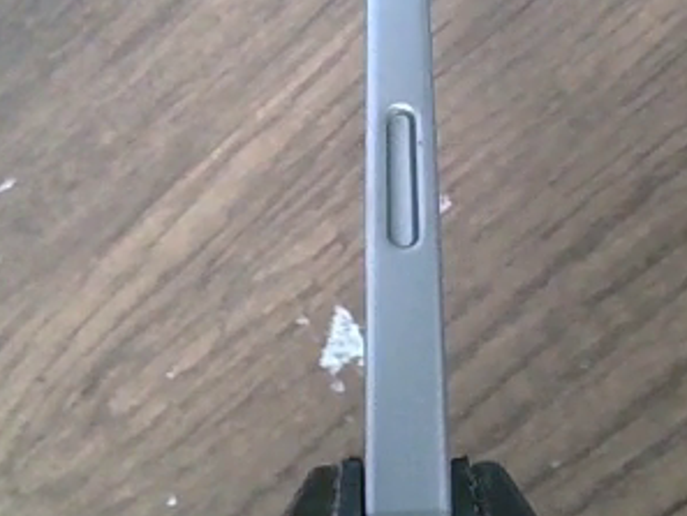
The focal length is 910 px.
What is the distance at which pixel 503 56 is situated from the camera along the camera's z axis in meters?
0.24

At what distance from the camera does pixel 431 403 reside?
0.09 metres

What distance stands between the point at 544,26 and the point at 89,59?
7.08 inches

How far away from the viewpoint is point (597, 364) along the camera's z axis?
203mm

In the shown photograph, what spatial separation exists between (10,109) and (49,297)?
0.09 m

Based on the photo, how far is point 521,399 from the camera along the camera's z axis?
0.21m

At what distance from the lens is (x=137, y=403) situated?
0.907 ft

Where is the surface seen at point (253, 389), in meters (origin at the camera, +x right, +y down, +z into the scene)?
(-0.024, 0.036, 0.254)

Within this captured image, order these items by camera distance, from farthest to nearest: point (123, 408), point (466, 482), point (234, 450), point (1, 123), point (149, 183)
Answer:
point (1, 123)
point (149, 183)
point (123, 408)
point (234, 450)
point (466, 482)

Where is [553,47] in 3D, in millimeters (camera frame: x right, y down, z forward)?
(55, -55, 229)

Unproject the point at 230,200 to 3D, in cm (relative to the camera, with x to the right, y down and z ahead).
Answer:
(-3.4, -1.8, 27.8)

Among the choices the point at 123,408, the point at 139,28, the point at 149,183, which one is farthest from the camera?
the point at 139,28

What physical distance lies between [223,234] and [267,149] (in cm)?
2.9

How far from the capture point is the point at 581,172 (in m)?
0.22

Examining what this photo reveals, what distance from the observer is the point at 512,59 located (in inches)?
9.26

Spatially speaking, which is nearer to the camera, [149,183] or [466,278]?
[466,278]

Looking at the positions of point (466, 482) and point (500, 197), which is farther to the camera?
point (500, 197)

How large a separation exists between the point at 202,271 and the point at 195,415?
4.2 centimetres

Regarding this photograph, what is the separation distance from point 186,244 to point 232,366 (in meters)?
0.04

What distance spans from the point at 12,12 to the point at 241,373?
0.21 meters

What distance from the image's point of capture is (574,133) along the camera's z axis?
0.22m

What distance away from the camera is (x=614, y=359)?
20.1cm
